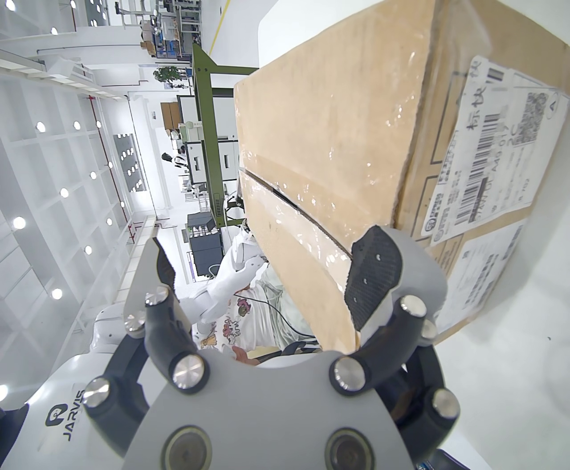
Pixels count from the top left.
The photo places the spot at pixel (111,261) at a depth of 5.60 metres.
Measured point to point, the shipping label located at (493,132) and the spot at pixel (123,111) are 8.11 metres apart.
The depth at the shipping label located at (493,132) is 0.09 metres.
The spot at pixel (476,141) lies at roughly 0.09 metres from the camera.
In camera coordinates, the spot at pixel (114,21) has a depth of 4.64 metres.
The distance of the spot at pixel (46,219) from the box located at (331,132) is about 6.02 metres.
